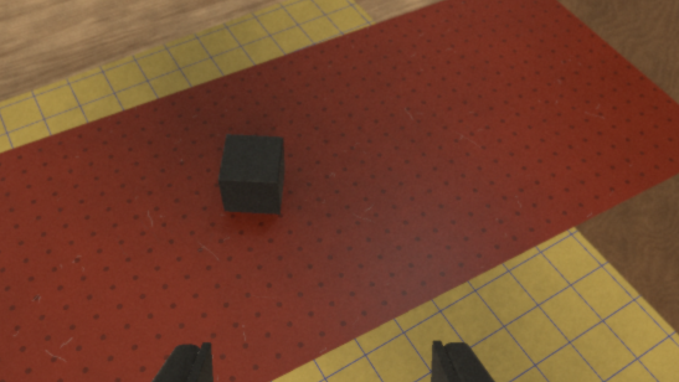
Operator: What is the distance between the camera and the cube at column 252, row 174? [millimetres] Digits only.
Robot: 369
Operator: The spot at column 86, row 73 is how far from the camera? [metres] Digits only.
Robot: 0.47
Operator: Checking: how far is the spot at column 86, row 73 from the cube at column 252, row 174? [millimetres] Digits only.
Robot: 195
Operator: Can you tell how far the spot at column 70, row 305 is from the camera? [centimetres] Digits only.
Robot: 35
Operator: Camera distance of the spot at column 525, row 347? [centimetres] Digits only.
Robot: 35
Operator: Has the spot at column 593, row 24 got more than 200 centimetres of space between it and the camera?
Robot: No.
